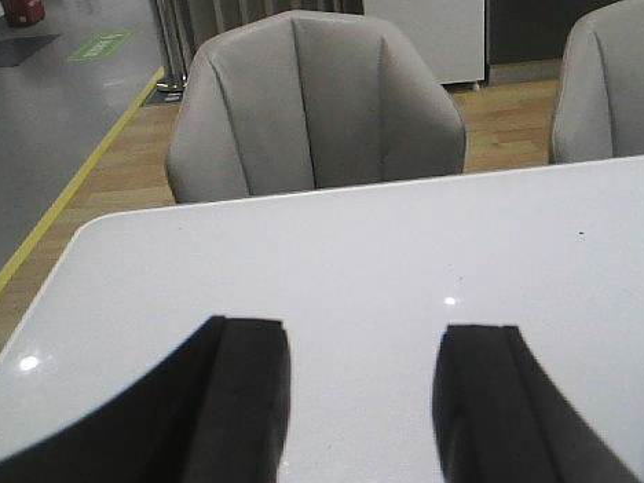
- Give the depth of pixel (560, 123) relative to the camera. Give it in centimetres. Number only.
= 99.0
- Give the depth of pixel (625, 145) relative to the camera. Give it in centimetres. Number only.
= 105.7
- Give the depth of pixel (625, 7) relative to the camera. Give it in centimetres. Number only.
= 104.6
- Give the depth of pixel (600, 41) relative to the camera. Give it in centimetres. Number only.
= 102.7
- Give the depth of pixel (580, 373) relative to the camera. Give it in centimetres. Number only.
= 57.4
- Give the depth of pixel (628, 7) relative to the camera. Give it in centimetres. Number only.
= 104.6
